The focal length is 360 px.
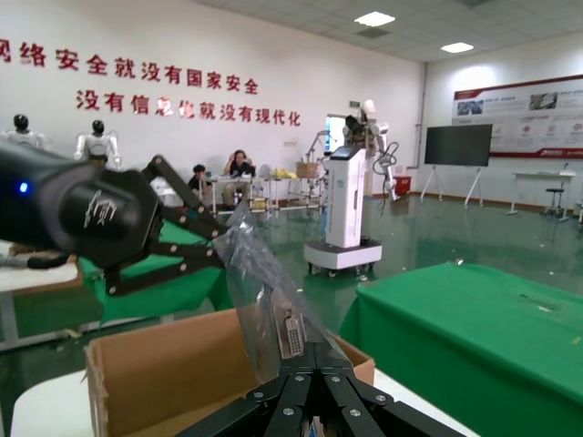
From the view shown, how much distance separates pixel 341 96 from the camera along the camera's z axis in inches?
274.75

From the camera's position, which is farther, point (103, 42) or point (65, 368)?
point (103, 42)

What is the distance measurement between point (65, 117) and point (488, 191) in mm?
7218

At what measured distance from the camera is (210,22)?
5.685 meters

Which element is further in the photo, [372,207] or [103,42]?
[372,207]

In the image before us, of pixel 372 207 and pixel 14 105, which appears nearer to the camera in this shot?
pixel 14 105

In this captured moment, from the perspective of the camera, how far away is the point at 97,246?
0.834ft

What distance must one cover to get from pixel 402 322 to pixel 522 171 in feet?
21.644

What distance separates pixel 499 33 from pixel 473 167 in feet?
7.639

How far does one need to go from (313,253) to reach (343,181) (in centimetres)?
71.2

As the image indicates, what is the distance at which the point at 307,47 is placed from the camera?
6501mm

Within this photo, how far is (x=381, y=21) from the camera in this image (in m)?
5.773

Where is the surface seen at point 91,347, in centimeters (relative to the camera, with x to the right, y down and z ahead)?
(-27.5, 17.3, 48.2)

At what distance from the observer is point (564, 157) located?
19.132ft

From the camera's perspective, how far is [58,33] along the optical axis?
4815 mm

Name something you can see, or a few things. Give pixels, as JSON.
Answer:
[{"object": "port", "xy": [290, 336]}]

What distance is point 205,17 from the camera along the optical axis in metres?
5.640

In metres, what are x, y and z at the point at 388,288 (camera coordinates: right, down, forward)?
(0.313, 0.222, 1.176)
